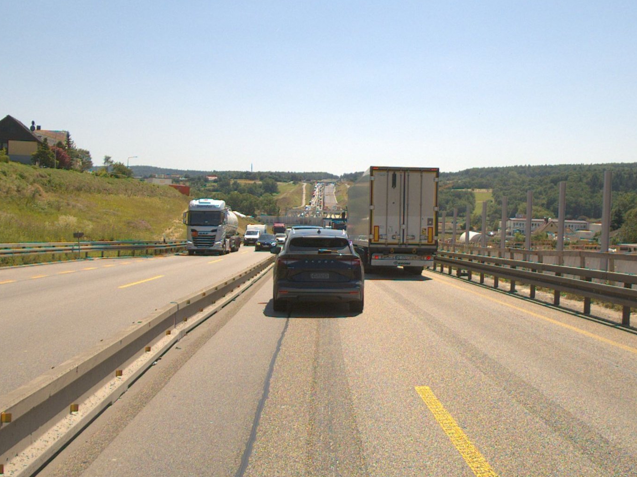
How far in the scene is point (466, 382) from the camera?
791cm

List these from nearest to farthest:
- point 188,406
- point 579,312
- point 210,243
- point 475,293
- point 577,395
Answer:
point 188,406
point 577,395
point 579,312
point 475,293
point 210,243

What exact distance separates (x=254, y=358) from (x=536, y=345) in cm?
417

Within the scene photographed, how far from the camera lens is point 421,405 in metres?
6.77

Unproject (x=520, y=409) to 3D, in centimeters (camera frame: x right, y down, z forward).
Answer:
(179, 144, 665)

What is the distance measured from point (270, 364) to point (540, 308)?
953cm

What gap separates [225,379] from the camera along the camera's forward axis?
313 inches

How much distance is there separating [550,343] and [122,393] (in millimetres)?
6559

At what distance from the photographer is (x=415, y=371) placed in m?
8.52

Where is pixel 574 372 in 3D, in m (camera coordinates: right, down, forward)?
(2.93, 1.46, 8.58)

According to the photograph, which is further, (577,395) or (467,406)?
(577,395)

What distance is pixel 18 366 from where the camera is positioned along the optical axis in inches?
342

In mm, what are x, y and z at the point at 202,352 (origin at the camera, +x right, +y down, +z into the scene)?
(-1520, 1430, 9870)

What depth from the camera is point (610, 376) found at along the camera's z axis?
330 inches

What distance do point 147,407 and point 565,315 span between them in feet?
34.8

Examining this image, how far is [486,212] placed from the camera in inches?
1858

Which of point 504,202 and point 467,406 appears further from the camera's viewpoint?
point 504,202

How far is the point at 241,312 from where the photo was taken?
585 inches

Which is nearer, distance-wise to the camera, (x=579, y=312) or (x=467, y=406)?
(x=467, y=406)

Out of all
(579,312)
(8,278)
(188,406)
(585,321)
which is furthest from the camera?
(8,278)

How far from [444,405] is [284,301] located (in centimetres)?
753

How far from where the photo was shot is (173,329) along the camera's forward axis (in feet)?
34.9

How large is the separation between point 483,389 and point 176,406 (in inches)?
120
